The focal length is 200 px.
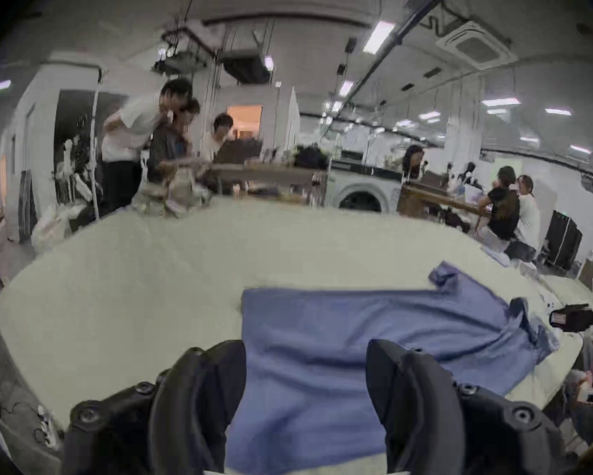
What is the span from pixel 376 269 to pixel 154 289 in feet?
1.63

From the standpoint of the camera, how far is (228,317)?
28.8cm

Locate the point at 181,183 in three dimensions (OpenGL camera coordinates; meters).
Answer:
(-0.473, 0.230, -0.738)

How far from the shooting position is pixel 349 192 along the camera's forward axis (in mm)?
1440

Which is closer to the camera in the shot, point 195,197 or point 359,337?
point 359,337

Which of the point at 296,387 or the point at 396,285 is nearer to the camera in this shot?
the point at 296,387

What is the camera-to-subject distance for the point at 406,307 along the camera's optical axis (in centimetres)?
33.6

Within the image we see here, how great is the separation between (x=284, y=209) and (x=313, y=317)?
708mm

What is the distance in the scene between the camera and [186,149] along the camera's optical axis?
1.52 m

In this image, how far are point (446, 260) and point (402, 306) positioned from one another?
0.42m

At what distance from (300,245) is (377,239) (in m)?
0.31

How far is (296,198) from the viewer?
187.0cm

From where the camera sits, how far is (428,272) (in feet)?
1.61

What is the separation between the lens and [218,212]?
31.30 inches

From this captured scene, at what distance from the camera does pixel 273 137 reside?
5688 millimetres

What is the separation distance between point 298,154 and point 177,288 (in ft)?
4.65

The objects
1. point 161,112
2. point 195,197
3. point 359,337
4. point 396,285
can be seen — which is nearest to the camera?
point 359,337

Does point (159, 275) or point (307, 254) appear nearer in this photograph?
point (159, 275)

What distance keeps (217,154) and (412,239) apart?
130.5 centimetres

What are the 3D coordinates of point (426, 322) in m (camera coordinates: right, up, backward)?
(0.237, -0.151, -0.296)

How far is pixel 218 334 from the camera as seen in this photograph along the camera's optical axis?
254 mm

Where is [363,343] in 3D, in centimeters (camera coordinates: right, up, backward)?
(9.8, -15.5, -25.9)

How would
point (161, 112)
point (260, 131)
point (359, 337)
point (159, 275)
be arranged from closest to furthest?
1. point (359, 337)
2. point (159, 275)
3. point (161, 112)
4. point (260, 131)
